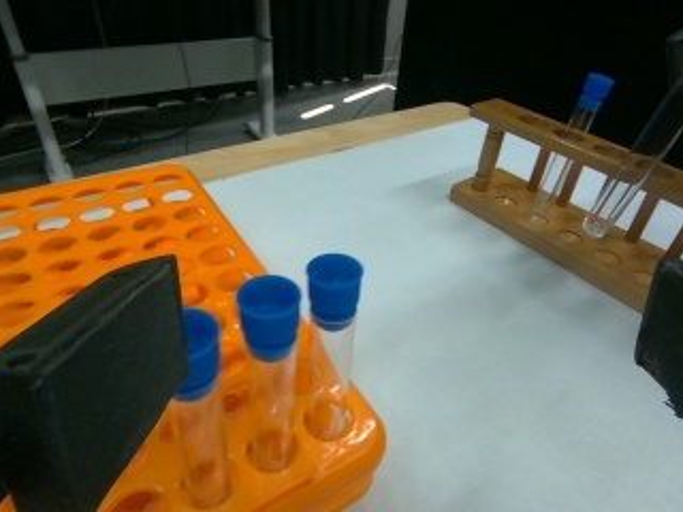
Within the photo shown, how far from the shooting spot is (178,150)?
180.2cm

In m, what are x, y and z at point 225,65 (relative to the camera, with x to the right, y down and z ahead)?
(-0.415, -0.686, 1.684)

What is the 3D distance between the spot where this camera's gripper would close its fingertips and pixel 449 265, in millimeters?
225

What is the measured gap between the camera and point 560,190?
14.04 inches

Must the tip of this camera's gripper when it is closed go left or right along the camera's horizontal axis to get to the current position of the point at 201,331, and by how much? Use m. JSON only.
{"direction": "left", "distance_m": 0.049}

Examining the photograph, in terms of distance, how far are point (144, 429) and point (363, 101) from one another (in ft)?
7.945

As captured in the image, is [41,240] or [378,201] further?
[378,201]

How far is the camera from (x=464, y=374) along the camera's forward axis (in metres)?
0.253

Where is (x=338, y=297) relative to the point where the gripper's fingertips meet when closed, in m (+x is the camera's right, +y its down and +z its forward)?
(-0.017, 0.004, 0.019)

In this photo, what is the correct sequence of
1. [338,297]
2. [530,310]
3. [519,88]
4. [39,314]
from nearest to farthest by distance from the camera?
[338,297]
[39,314]
[530,310]
[519,88]

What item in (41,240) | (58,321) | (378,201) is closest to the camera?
(58,321)

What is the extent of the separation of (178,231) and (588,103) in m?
0.270

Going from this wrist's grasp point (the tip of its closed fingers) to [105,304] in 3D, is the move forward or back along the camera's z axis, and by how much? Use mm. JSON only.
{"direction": "back", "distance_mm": 45}

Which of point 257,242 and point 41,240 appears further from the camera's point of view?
point 257,242

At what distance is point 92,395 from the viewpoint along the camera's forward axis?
0.203 feet

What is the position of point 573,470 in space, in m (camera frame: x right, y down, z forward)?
(0.109, 0.101, 0.211)

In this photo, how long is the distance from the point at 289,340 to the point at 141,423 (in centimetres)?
5.2

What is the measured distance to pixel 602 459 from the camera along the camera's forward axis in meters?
0.215

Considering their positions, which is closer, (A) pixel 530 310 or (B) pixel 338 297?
(B) pixel 338 297

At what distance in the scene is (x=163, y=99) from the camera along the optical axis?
2094mm

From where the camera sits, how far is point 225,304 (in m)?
0.218

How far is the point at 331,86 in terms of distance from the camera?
2.508 m

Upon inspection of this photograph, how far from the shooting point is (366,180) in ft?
1.386

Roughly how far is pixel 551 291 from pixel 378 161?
8.38 inches

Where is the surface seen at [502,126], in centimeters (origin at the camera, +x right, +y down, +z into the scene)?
(12.0, -9.6, 33.8)

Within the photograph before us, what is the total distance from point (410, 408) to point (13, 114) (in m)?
2.159

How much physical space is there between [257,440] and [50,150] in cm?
164.9
